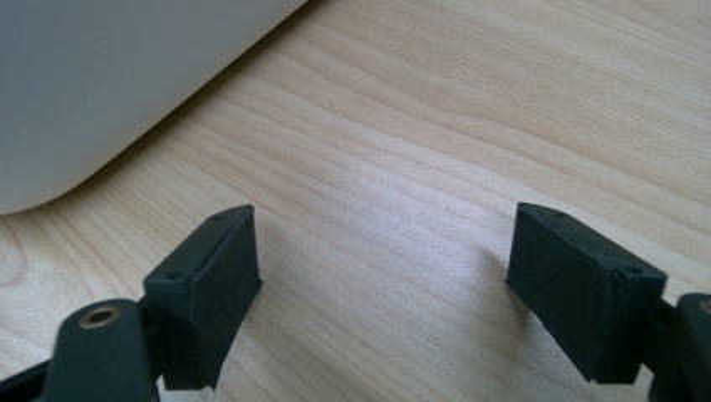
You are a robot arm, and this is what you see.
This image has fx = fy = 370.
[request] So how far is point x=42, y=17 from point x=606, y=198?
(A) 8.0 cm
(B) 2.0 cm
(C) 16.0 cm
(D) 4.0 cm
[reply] C
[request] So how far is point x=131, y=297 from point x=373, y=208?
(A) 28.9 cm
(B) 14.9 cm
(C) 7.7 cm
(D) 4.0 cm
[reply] C
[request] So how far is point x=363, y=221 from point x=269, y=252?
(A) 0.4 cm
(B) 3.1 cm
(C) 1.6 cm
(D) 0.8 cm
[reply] B
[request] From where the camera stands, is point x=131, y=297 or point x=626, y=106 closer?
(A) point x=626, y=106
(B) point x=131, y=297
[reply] B
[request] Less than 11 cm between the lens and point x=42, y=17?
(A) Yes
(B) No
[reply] A
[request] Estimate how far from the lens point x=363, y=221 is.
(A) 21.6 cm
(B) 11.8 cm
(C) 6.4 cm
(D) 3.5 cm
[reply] B
